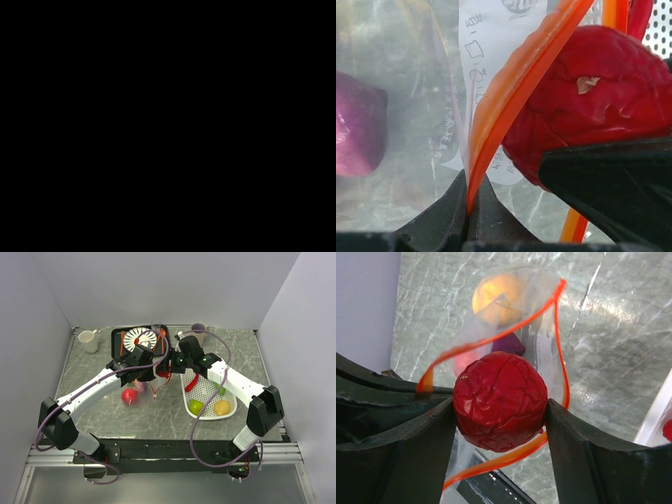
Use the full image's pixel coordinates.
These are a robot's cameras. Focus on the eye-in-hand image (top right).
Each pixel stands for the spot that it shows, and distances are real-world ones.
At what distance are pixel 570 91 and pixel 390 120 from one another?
0.217 meters

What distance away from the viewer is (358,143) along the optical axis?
0.216 m

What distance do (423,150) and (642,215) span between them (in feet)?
0.784

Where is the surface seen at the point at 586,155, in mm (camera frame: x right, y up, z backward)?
(24, -9, -99)

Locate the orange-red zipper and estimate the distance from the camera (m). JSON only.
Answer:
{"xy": [536, 60], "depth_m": 0.115}

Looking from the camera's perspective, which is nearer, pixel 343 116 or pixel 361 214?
pixel 343 116

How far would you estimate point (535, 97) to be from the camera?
0.385 feet

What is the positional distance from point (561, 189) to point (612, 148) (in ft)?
0.075

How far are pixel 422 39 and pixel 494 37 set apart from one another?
66mm

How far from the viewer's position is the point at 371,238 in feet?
0.106

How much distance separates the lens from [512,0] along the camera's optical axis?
30.8 centimetres

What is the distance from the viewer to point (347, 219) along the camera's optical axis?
292mm

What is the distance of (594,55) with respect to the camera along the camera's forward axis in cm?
11.2

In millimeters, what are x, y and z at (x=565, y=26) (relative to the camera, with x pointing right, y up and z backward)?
(21, 34, -115)

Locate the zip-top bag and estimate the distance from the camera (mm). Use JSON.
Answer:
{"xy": [388, 35], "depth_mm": 278}

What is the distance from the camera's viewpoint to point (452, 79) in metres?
0.303

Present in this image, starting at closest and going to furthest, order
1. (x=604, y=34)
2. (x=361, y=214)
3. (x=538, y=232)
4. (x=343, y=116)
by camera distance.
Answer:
1. (x=604, y=34)
2. (x=343, y=116)
3. (x=361, y=214)
4. (x=538, y=232)

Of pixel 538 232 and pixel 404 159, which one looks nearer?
pixel 404 159

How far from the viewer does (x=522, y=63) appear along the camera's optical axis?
0.124 m
